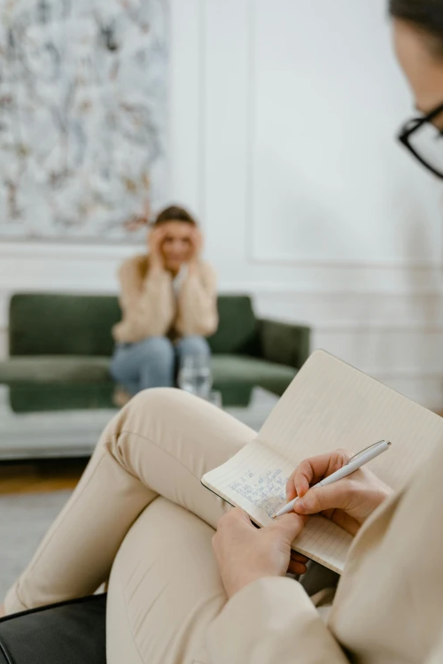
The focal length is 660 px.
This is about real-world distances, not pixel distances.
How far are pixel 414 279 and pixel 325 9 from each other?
1611mm

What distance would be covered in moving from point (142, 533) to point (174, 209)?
7.50 feet

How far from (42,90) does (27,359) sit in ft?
4.55

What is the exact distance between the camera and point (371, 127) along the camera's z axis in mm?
3852

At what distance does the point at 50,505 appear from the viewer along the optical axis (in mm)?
2009

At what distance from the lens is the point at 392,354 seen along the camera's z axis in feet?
12.8

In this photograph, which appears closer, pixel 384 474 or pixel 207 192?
pixel 384 474

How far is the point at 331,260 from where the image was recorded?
12.5 ft

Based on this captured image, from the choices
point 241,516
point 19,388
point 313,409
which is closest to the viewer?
point 241,516

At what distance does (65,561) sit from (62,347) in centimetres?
223

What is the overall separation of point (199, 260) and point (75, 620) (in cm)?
230

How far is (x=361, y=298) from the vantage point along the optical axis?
151 inches

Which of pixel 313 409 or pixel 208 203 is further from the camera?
pixel 208 203

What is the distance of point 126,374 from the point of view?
2652mm

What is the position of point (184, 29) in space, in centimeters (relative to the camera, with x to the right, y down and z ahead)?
(-19, -159, 346)

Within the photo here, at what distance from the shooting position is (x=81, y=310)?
3.13m

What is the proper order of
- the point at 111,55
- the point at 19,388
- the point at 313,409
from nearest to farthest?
the point at 313,409
the point at 19,388
the point at 111,55

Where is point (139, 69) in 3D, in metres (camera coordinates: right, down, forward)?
(-0.42, -1.36, 3.40)

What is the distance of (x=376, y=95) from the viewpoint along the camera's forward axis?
3.85 metres

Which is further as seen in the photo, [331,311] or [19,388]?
[331,311]

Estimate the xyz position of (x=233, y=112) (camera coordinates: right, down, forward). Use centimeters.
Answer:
(7, -120, 360)

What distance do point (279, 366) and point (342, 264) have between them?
1.11 m

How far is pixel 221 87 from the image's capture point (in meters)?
3.56
